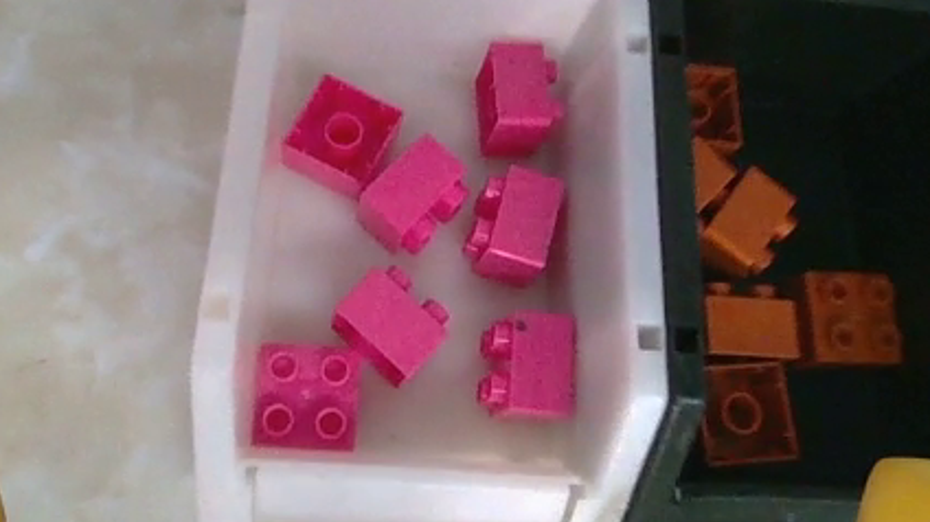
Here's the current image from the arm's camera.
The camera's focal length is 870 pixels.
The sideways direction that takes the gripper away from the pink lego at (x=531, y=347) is left.
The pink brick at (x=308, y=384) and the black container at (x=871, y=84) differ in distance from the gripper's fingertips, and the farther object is the black container.
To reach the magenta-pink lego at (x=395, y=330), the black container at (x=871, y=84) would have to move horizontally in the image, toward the left.
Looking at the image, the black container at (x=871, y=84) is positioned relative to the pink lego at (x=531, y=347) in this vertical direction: up.
